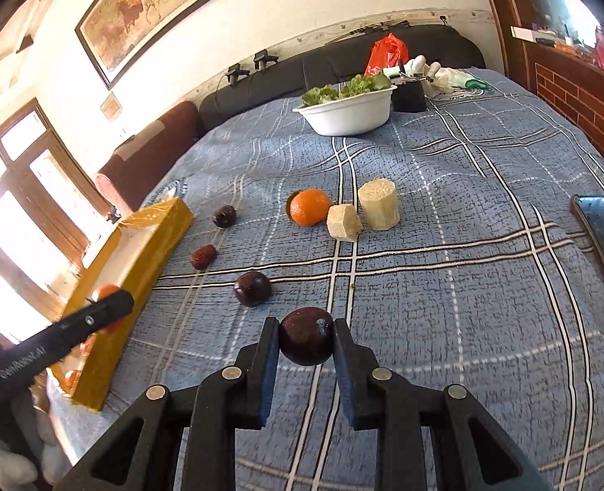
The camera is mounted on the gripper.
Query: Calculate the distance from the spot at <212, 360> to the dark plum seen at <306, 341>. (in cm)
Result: 11.0 centimetres.
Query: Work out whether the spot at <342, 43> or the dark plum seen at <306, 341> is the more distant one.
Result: The spot at <342, 43>.
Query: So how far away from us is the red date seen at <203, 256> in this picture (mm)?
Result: 253 millimetres.
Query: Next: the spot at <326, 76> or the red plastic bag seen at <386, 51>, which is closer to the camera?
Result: The red plastic bag seen at <386, 51>.
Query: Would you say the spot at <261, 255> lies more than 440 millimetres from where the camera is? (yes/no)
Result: No.
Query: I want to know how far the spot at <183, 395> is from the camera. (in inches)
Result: 2.5 inches.
